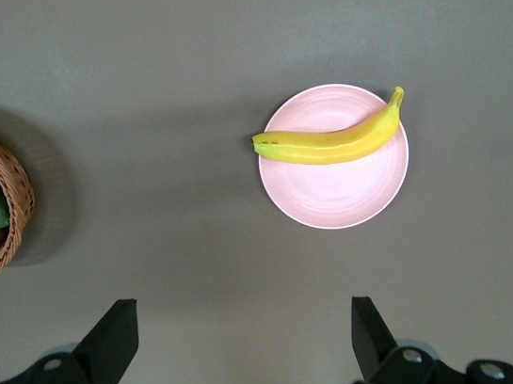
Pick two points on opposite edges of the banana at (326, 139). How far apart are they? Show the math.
Physical span ≈ 16.8 cm
Endpoints: (270, 159), (399, 115)
Span in the image = √((399 − 270)² + (159 − 115)²) = 136 px
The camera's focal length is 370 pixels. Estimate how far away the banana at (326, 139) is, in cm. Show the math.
Depth = focal length × physical span ÷ span in the image = 370 × 16.8 ÷ 136 = 45.7 cm
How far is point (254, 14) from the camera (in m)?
0.465
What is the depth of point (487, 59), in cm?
46.6
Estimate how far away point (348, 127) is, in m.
0.491
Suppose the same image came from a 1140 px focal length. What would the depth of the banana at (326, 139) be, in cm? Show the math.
Depth = focal length × physical span ÷ span in the image = 1140 × 16.8 ÷ 136 = 140.8 cm
